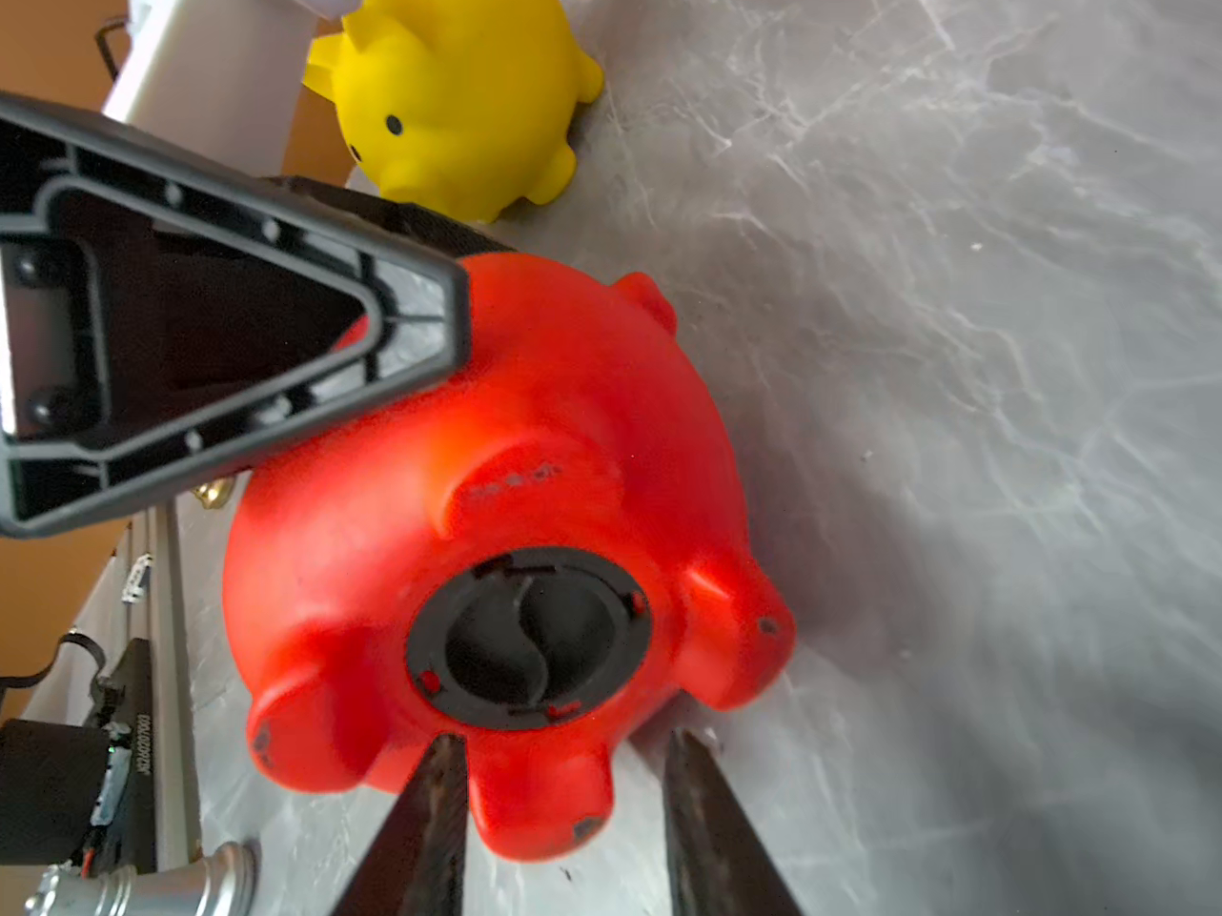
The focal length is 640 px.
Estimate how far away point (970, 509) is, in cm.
12.9
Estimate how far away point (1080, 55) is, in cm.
15.1
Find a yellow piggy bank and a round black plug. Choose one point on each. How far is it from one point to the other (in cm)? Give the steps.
Yellow piggy bank: at (461, 72), depth ~ 24.4 cm
Round black plug: at (527, 640), depth ~ 11.2 cm
Offset in the image plane ~ 15.9 cm
Depth offset = 24.4 - 11.2 = 13.2 cm
Total distance = sqrt(offset in the image plane**2 + depth offset**2) = sqrt(15.9**2 + 13.2**2) = 20.7 cm
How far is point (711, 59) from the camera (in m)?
0.26
